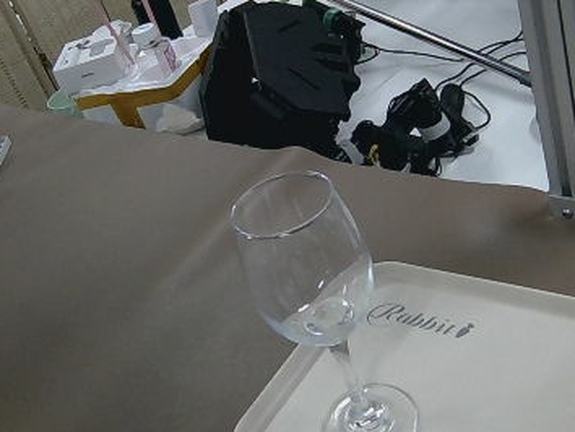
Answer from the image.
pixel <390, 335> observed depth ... 60.3cm
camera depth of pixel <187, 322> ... 69.9cm
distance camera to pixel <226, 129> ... 102.1cm
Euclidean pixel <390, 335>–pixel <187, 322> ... 19.9cm
